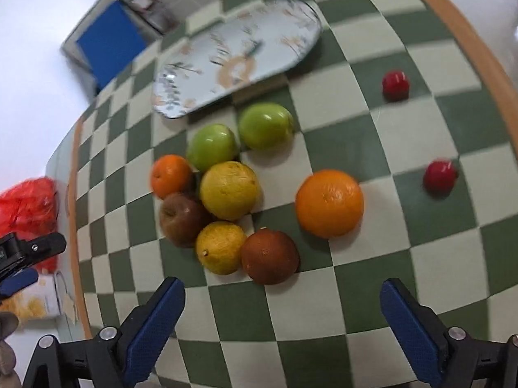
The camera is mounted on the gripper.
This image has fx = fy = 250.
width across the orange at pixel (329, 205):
6.0 centimetres
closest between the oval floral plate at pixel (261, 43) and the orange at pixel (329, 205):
the orange
